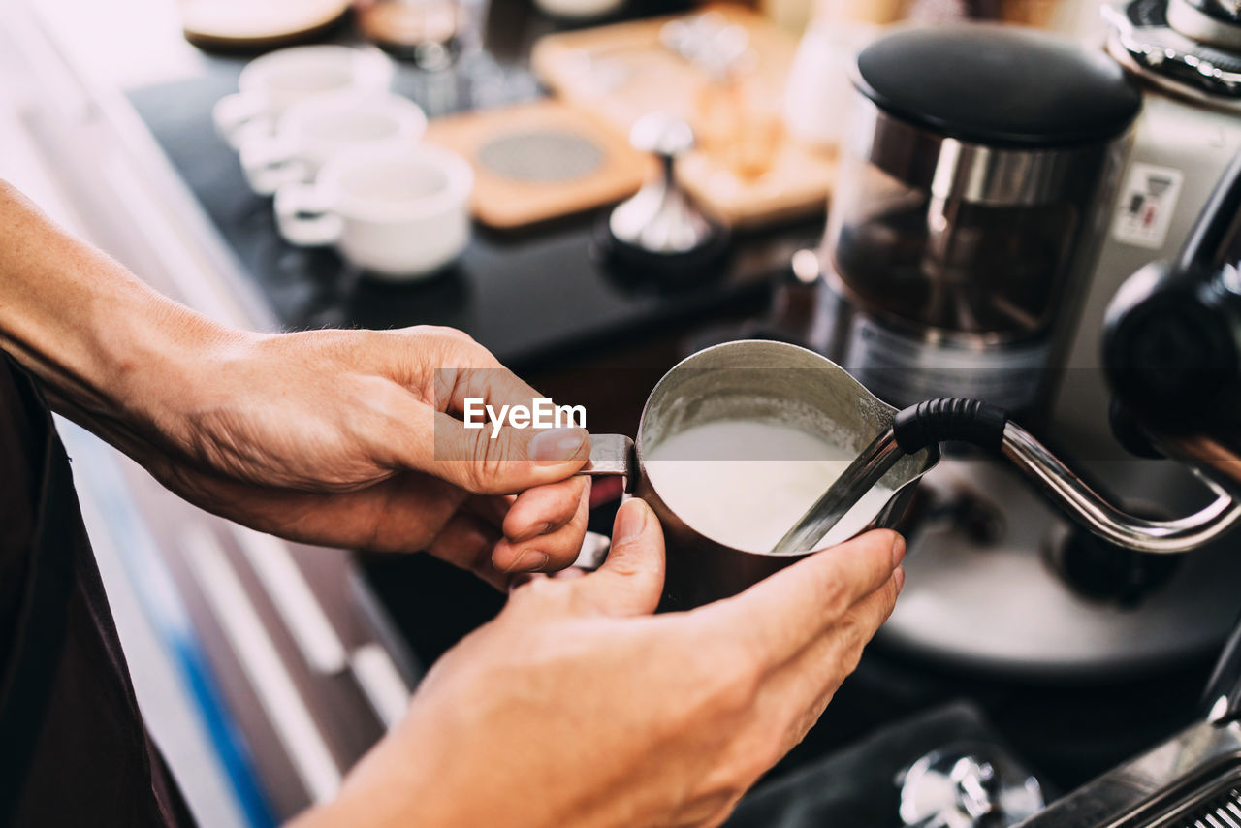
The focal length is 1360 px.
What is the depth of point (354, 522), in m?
0.56
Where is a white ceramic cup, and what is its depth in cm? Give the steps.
Position in the image: (382, 208)
Opposite edges: (275, 211), (466, 207)
Apparent size = √((466 - 275)² + (211 - 207)²) = 191 px
Physical size ≈ 11.1 cm
Depth = focal length · physical size / apparent size = 1360 · 11.1 / 191 = 79.0 cm
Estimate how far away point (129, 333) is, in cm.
52.8
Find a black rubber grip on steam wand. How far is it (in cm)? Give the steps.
Position in the image: (949, 424)
Opposite edges: (892, 426), (1006, 421)
Apparent size = √((1006 - 892)² + (426 - 421)²) = 114 px
Physical size ≈ 3.8 cm
Depth = focal length · physical size / apparent size = 1360 · 3.8 / 114 = 45.3 cm
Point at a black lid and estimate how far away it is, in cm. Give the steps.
Position in the image: (998, 84)
Opposite edges: (859, 67), (1139, 105)
Apparent size = √((1139 - 859)² + (105 - 67)²) = 283 px
Physical size ≈ 11.8 cm
Depth = focal length · physical size / apparent size = 1360 · 11.8 / 283 = 56.7 cm
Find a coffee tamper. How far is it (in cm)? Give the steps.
Position in the image: (661, 208)
Opposite edges: (658, 111), (664, 272)
Apparent size = √((664 - 658)² + (272 - 111)²) = 161 px
Physical size ≈ 9.6 cm
Depth = focal length · physical size / apparent size = 1360 · 9.6 / 161 = 81.1 cm
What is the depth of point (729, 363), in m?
0.50
